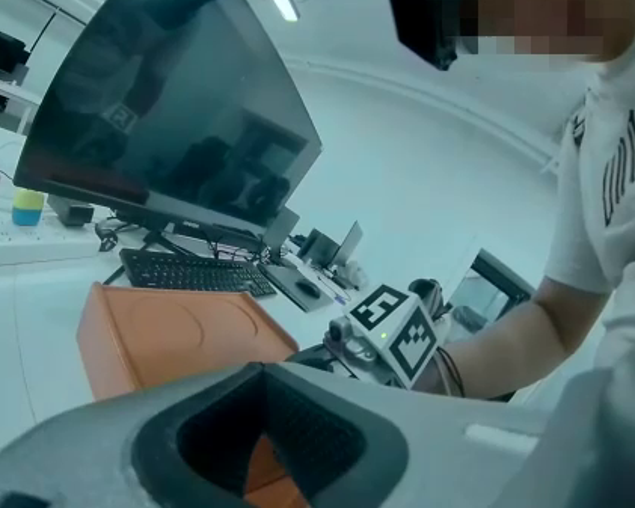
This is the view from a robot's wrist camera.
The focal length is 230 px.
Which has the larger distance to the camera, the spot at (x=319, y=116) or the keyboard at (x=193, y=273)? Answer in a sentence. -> From the camera's viewpoint, the farther of the spot at (x=319, y=116) and the keyboard at (x=193, y=273) is the spot at (x=319, y=116).
